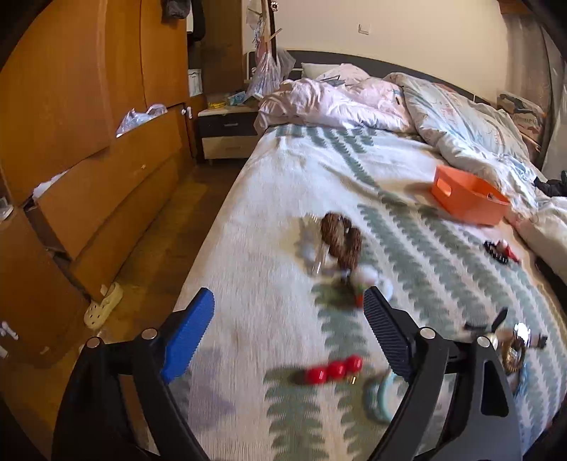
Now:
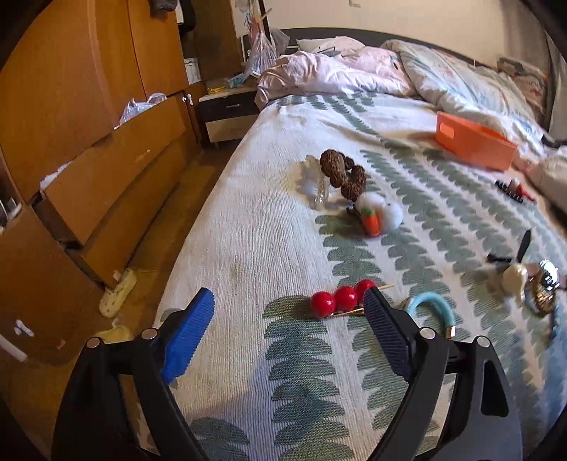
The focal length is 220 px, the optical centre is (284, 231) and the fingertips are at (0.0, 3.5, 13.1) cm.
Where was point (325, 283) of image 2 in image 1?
[318, 355]
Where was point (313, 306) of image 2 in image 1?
[308, 379]
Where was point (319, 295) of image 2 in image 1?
[312, 367]
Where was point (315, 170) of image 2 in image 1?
[313, 231]
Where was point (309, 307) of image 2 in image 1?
[303, 376]
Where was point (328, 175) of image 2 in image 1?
[328, 245]
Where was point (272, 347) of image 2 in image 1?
[271, 407]
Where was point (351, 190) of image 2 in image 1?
[347, 261]
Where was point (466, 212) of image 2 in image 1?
[452, 279]
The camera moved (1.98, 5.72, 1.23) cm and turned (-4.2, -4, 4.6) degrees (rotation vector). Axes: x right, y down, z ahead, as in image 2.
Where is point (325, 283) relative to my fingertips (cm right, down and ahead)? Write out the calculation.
Same point in image 1: (318, 355)
Lens distortion: too large to triangulate
Estimated depth ~ 17.7 cm
Right of the camera ~ 3.4 cm
Down from the camera ~ 4.3 cm
From the fingertips = (right, down, depth) - fingertips = (3.4, 4.3, 17.7) - (0.0, 3.5, 13.1) = (3.4, 0.8, 4.6) cm
Would closing now pinch that exact spot? no
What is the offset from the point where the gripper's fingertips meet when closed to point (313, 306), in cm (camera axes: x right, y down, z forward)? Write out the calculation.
Same point in image 1: (308, 379)
Lens distortion: too large to triangulate
Estimated depth ~ 14.7 cm
Right of the camera ~ 2.0 cm
Down from the camera ~ 5.3 cm
From the fingertips = (right, down, depth) - fingertips = (2.0, 5.3, 14.7) - (0.0, 3.5, 13.1) = (2.0, 1.8, 1.6) cm
Would closing now pinch that exact spot? no
